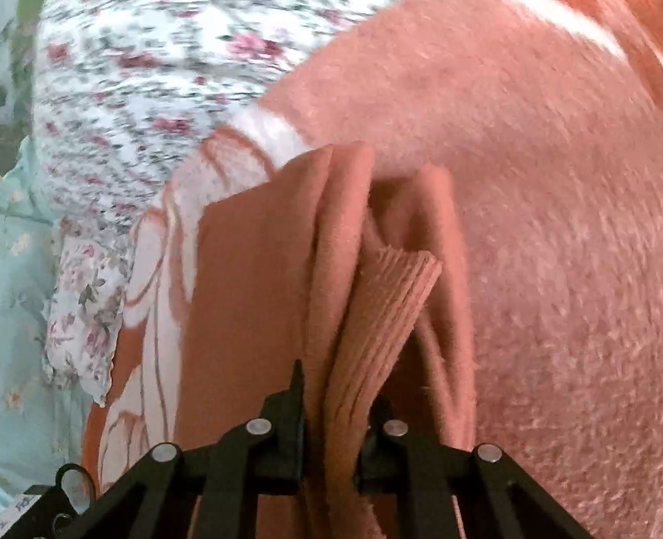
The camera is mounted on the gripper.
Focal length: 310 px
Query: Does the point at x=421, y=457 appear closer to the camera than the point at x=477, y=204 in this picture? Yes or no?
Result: Yes
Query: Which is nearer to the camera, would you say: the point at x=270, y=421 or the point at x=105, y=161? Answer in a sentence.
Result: The point at x=270, y=421 is nearer the lens.
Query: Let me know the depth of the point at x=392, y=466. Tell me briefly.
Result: About 6.4 cm from the camera.
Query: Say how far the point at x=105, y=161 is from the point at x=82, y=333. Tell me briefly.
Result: Around 46.3 cm, point to point.
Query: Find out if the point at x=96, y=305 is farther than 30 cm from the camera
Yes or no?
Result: Yes
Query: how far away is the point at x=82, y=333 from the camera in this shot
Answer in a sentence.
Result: It's about 55.8 cm away.
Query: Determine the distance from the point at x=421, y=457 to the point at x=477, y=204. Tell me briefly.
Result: Somewhere around 10.7 cm.
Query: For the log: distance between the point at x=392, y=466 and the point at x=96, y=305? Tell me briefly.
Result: About 77.0 cm apart.
